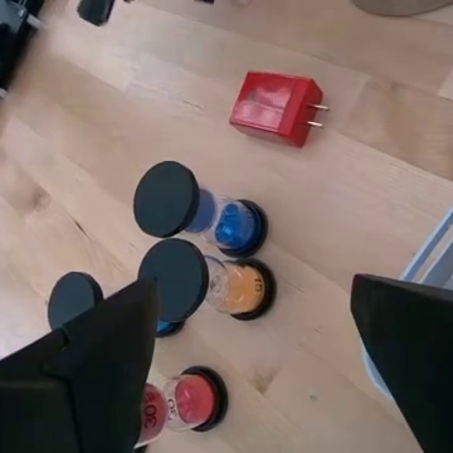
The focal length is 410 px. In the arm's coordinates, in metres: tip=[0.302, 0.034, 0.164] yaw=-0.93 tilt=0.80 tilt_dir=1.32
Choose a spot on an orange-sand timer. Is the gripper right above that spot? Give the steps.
Orange-sand timer: pixel (196, 278)
Spot straight below the gripper: (395, 311)
Offset right in the image ~ -0.079 m
Offset up in the image ~ 0.016 m
Image right, in the arm's axes = (cos(yaw), sin(yaw)) = (cos(-0.93), sin(-0.93)) = (0.598, -0.802)
Image up, in the arm's axes = (-sin(yaw), cos(yaw)) = (0.802, 0.598)
Move = offset right * image right + offset up * image up = -0.079 * (0.598, -0.802) + 0.016 * (0.802, 0.598) = (-0.034, 0.073) m
New position = tip + move = (0.302, 0.034) + (-0.034, 0.073) = (0.268, 0.107) m
Length of the move = sqrt((-0.034)**2 + 0.073**2) = 0.081 m
Lined up (within 0.02 m)? 0.081 >= 0.02, so no
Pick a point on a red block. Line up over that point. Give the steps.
Red block: pixel (272, 111)
Spot straight below the gripper: (395, 311)
Offset right in the image ~ -0.066 m
Offset up in the image ~ 0.143 m
Image right, in the arm's axes = (cos(yaw), sin(yaw)) = (cos(-0.93), sin(-0.93)) = (0.598, -0.802)
Image up, in the arm's axes = (-sin(yaw), cos(yaw)) = (0.802, 0.598)
Move = offset right * image right + offset up * image up = -0.066 * (0.598, -0.802) + 0.143 * (0.802, 0.598) = (0.075, 0.138) m
New position = tip + move = (0.302, 0.034) + (0.075, 0.138) = (0.377, 0.172) m
Length of the move = sqrt(0.075**2 + 0.138**2) = 0.157 m
Lined up already (within 0.02 m)? 0.157 >= 0.02, so no
